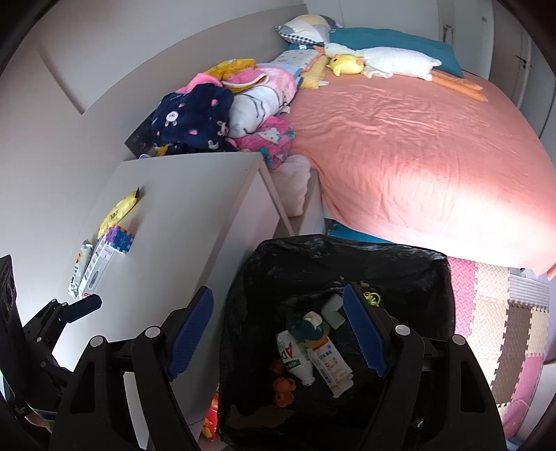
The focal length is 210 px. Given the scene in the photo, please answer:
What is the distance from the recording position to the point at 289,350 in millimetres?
409

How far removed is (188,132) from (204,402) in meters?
0.615

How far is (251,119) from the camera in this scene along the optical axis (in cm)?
61.3

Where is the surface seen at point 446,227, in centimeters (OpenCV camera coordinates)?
(64.4, -2.3, 62.8)

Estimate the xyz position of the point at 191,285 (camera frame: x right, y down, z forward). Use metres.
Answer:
(-0.108, 0.065, 0.247)

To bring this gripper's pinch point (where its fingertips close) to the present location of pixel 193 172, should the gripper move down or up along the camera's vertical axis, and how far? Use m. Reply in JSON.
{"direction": "up", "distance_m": 0.146}

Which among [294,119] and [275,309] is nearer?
[275,309]

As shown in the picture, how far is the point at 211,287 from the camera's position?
27.4cm

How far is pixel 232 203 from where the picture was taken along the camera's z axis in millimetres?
291

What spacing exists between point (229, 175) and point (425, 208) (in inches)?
26.34

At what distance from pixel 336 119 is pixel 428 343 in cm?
85.8

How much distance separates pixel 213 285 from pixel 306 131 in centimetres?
66.6

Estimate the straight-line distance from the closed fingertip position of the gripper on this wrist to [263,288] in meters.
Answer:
0.273

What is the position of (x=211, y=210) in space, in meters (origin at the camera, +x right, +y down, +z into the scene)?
(-0.095, -0.033, 0.295)

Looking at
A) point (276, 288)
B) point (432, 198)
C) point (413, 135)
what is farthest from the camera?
point (413, 135)

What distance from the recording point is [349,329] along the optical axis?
42.3cm

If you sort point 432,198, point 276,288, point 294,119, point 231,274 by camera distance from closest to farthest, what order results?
point 231,274 → point 276,288 → point 432,198 → point 294,119

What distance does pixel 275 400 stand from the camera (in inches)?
14.77

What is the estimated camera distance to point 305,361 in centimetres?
39.4

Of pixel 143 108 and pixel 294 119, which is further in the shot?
pixel 294 119

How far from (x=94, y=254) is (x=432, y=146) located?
1.045 metres

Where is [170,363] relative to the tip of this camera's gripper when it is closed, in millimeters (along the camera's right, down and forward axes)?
(-41, 12, -68)

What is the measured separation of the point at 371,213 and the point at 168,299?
74.4cm

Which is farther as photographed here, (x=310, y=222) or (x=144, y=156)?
(x=310, y=222)

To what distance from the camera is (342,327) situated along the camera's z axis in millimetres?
429

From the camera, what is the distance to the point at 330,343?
409mm

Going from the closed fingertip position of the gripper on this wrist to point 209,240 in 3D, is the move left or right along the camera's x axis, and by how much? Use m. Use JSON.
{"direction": "left", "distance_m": 0.091}
